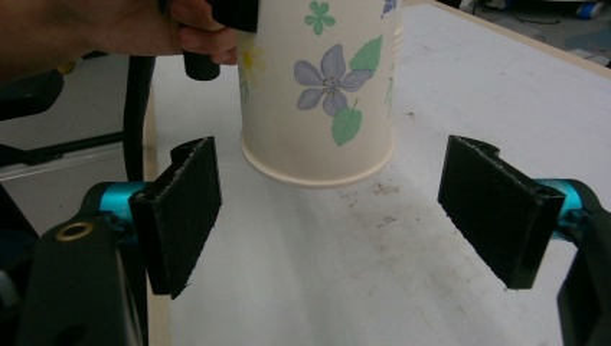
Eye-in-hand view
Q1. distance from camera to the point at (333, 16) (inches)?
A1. 3.5 in

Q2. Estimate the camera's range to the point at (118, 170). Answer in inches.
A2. 45.9 in

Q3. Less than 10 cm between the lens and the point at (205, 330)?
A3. no

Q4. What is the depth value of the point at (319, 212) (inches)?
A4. 9.6 in

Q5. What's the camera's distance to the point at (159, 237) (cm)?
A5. 7.2 cm

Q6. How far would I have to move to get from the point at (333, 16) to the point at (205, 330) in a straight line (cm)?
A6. 18.1 cm

